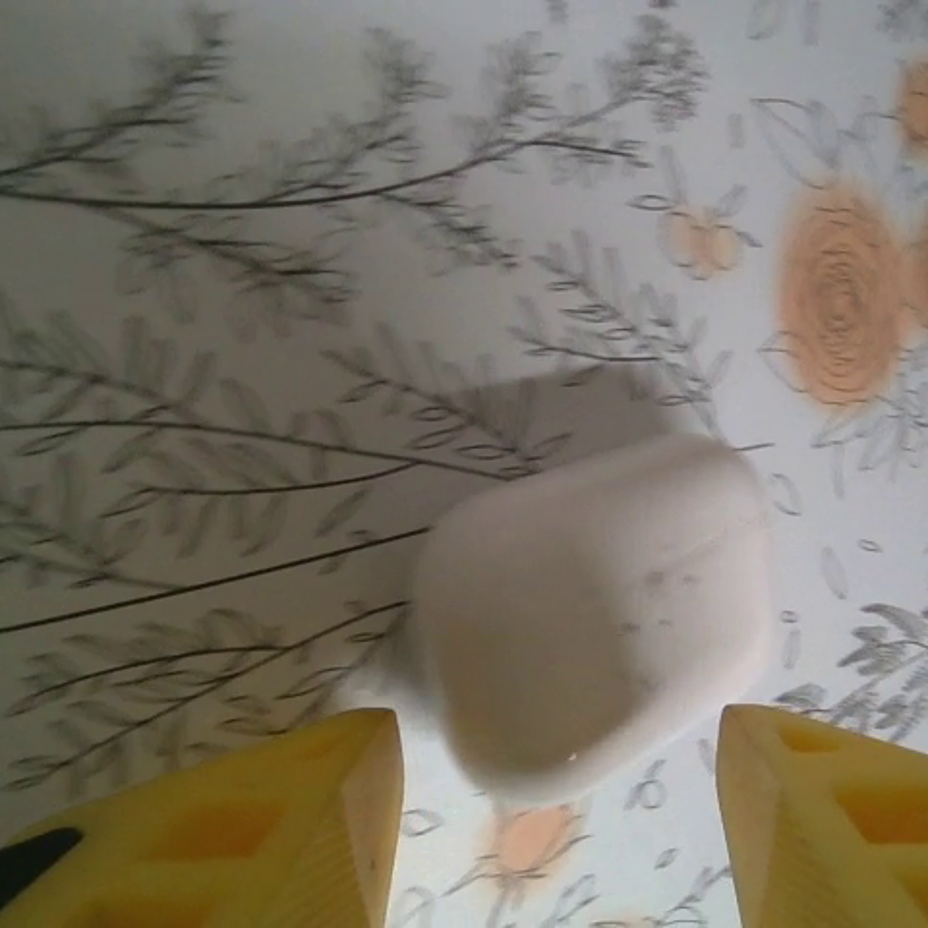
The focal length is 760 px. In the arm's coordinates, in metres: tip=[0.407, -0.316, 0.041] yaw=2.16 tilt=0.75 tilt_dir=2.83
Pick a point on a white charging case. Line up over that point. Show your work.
White charging case: at (588, 609)
Where the gripper would land: (543, 732)
Error right in the image ≈ 0.005 m
Error up in the image ≈ 0.016 m
Image right, in the arm's axes = (cos(yaw), sin(yaw)) = (cos(2.16), sin(2.16)) = (-0.556, 0.831)
Image up, in the arm's axes = (-sin(yaw), cos(yaw)) = (-0.831, -0.556)
Move = error right × image right + error up × image up = 0.005 × (-0.556, 0.831) + 0.016 × (-0.831, -0.556) = (-0.016, -0.005) m
Goal = tip + move = (0.407, -0.316) + (-0.016, -0.005) = (0.391, -0.321) m
Distance to move = √((-0.016)² + (-0.005)²) = 0.017 m
Lined up before moving (within 0.02 m)? 0.017 < 0.02, so yes
